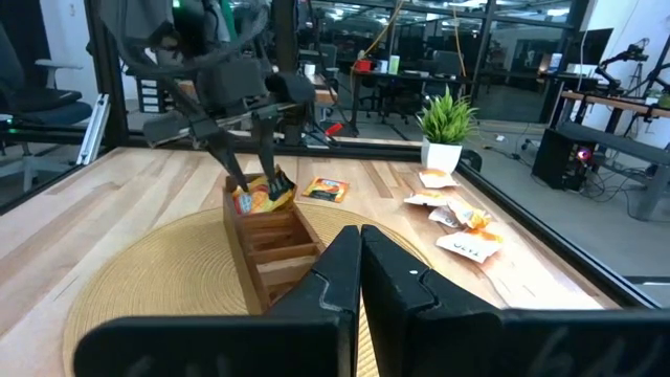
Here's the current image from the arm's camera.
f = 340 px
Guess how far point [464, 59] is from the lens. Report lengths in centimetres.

368.3

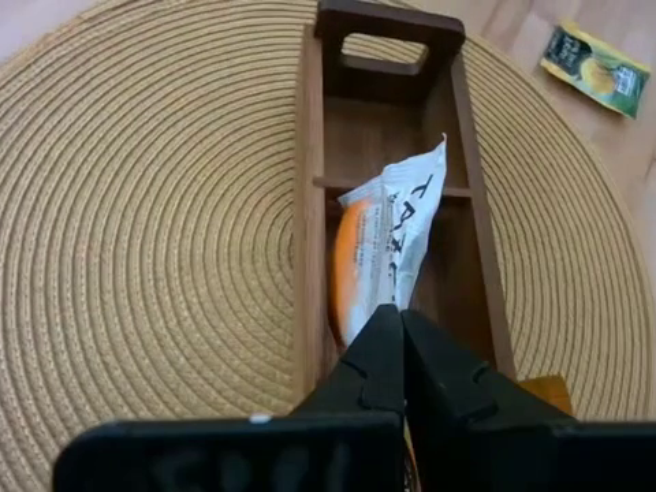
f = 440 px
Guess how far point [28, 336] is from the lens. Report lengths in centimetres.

18.6

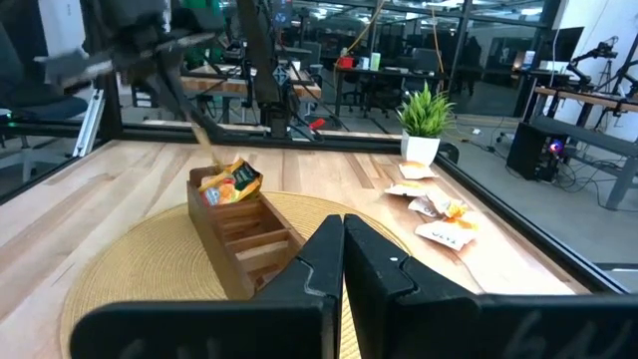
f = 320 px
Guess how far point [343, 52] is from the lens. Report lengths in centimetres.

351.2

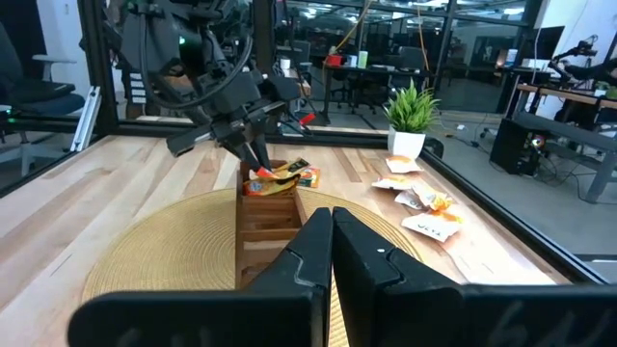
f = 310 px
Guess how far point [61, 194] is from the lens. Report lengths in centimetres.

43.9

